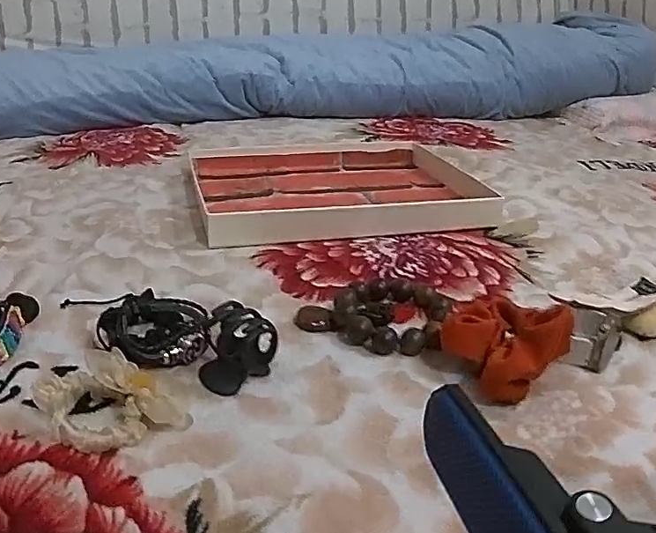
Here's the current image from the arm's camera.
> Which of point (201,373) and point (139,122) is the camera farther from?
point (139,122)
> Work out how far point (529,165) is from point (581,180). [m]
0.090 m
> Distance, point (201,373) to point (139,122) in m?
0.774 m
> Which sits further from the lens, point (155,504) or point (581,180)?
point (581,180)
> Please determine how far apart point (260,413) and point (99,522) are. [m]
0.118 m
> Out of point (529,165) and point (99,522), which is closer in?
point (99,522)
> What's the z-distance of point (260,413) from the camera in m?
0.310 m
